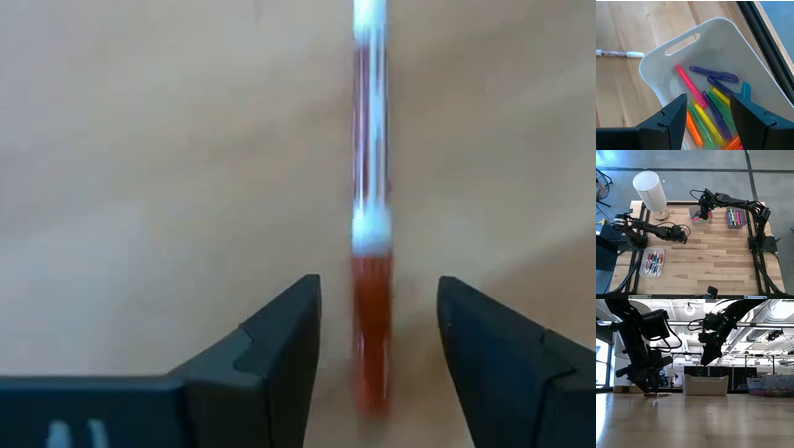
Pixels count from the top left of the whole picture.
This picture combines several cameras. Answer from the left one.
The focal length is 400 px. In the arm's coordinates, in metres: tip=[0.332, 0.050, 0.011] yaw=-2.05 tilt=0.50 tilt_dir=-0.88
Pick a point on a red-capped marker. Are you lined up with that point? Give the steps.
Red-capped marker: pixel (372, 249)
Spot straight below the gripper: (380, 297)
Offset right in the picture ≈ -0.002 m
Offset up in the picture ≈ 0.013 m
Picture right, in the arm's axes = (cos(yaw), sin(yaw)) = (cos(-2.05), sin(-2.05)) = (-0.461, -0.887)
Picture up, in the arm's axes = (-sin(yaw), cos(yaw)) = (0.887, -0.461)
Move = offset right * picture right + offset up * picture up = -0.002 * (-0.461, -0.887) + 0.013 * (0.887, -0.461) = (0.012, -0.004) m
Goal = tip + move = (0.332, 0.050) + (0.012, -0.004) = (0.344, 0.046) m
Distance to move = sqrt(0.012^2 + (-0.004)^2) = 0.013 m
Lined up (within 0.02 m)? 0.013 < 0.02, so yes
